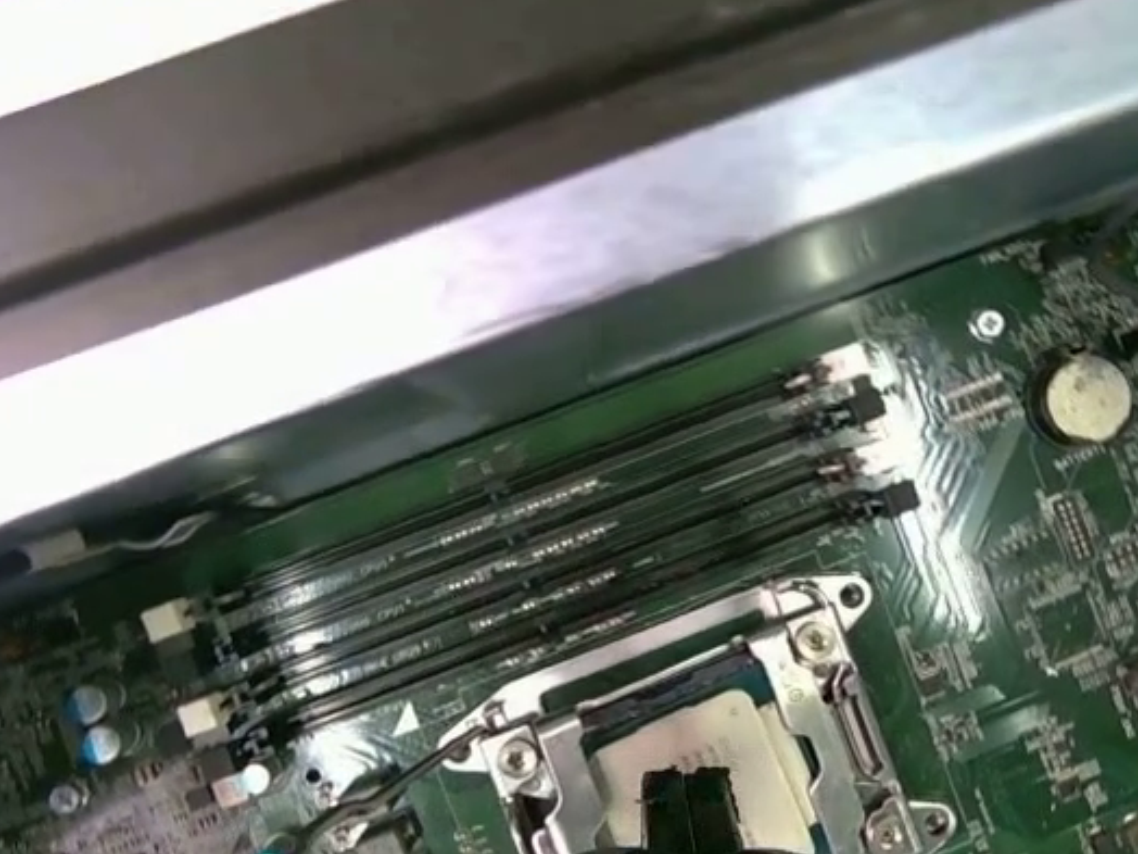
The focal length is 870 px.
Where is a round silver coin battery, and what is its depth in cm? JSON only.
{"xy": [1082, 394], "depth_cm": 19.4}
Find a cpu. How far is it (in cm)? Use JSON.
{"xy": [667, 739], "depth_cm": 18.4}
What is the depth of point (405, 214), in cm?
4.3
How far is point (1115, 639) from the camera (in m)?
0.200
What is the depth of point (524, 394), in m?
0.176
